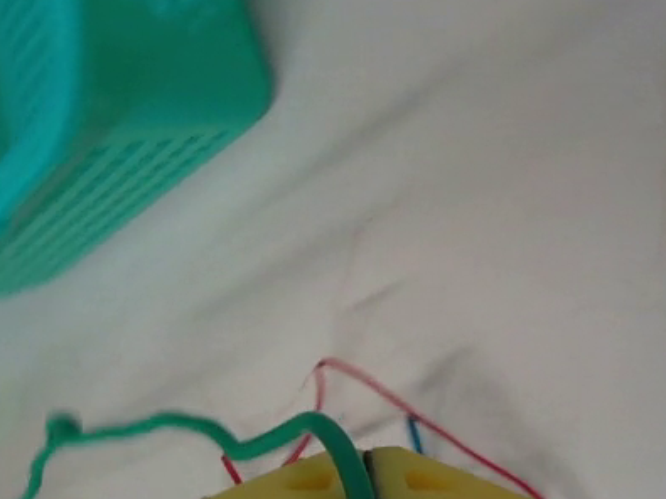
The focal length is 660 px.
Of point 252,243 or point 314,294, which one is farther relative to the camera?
point 252,243

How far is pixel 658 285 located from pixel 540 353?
0.039 metres

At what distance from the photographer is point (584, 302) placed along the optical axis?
0.183 m

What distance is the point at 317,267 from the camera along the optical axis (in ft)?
0.808

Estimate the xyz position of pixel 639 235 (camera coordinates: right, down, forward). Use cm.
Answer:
(8.2, -0.4, 17.3)

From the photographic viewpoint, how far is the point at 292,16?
0.828 ft

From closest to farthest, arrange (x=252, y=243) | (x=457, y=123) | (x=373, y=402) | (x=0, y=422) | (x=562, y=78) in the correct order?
1. (x=562, y=78)
2. (x=457, y=123)
3. (x=373, y=402)
4. (x=252, y=243)
5. (x=0, y=422)

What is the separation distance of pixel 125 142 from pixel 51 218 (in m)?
0.057

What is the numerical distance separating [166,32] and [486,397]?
0.151 metres

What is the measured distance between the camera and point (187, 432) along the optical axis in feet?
0.976

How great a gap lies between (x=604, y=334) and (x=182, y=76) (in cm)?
14.8

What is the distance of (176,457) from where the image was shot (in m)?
0.303

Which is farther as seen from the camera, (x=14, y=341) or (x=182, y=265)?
(x=14, y=341)

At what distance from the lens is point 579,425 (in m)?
0.184

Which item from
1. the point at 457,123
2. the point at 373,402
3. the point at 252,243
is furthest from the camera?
the point at 252,243

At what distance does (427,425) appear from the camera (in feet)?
0.711

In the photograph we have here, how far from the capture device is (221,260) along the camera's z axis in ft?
0.921

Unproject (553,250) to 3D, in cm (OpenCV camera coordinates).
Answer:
(6.4, 0.0, 18.8)

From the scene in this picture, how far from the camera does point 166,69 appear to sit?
20.4cm

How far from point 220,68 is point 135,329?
5.84 inches

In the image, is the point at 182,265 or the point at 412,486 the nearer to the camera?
the point at 412,486

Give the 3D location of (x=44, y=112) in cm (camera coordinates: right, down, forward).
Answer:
(-7.0, -3.4, 16.4)

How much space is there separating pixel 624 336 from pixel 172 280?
198 millimetres
